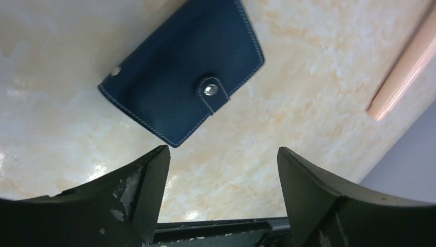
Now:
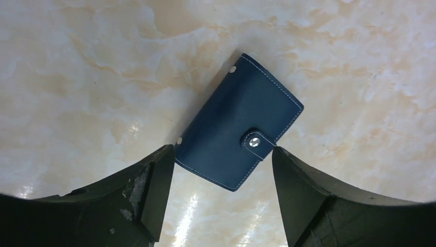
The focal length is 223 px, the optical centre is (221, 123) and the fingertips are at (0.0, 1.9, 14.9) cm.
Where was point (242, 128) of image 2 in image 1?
[199, 69]
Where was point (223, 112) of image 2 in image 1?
[180, 44]
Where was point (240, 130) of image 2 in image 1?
[196, 72]
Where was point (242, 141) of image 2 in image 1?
[197, 86]
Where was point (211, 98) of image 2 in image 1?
[167, 22]
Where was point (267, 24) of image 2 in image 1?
out of view
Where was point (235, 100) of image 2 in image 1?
[197, 31]
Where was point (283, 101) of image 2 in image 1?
[247, 48]
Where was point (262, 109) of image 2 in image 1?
[225, 52]
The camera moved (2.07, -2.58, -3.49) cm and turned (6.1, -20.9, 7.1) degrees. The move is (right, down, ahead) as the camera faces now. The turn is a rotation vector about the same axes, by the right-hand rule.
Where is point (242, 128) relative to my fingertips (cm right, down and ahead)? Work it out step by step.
Same point in image 1: (199, 69)
Lens distortion: small
Without the rotation = (199, 69) rotated by (-6.1, 20.9, -7.1) degrees = (276, 91)
Disparity in y = 91 - 128 = -37 px
Pixels from centre = 91 - 123 = -32 px
Depth = (focal length * move down - pixels from centre * move ahead) / disparity = (223 * (-2.58) - (-32) * (-3.49)) / (-37) = (-575.34 - 111.68) / (-37) = -687.02 / (-37) = 18.6 cm
Right of the camera = (x - centre x) * depth / focal length = (242 - 221) * 18.6 / 223 = 1.8 cm
Down from the camera = (y - centre y) * depth / focal length = (128 - 123) * 18.6 / 223 = 0.4 cm
From the fingertips = (right, down, depth) - fingertips = (1.8, 0.4, 18.6) - (0.0, 1.9, 14.9) = (1.8, -1.5, 3.7) cm
Is that point where the fingertips would close? no
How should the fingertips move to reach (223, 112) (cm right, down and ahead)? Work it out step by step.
Same point in image 1: (180, 44)
Lens distortion: small
Without the rotation = (180, 44) rotated by (-6.1, 20.9, -7.1) degrees = (254, 71)
Disparity in y = 71 - 112 = -41 px
Pixels from centre = 71 - 123 = -52 px
Depth = (focal length * move down - pixels from centre * move ahead) / disparity = (223 * (-2.58) - (-52) * (-3.49)) / (-41) = (-575.34 - 181.48) / (-41) = -756.82 / (-41) = 18.5 cm
Right of the camera = (x - centre x) * depth / focal length = (223 - 221) * 18.5 / 223 = 0.2 cm
Down from the camera = (y - centre y) * depth / focal length = (112 - 123) * 18.5 / 223 = -0.9 cm
From the fingertips = (right, down, depth) - fingertips = (0.2, -0.9, 18.5) - (0.0, 1.9, 14.9) = (0.2, -2.8, 3.6) cm
Is that point where the fingertips would close? no
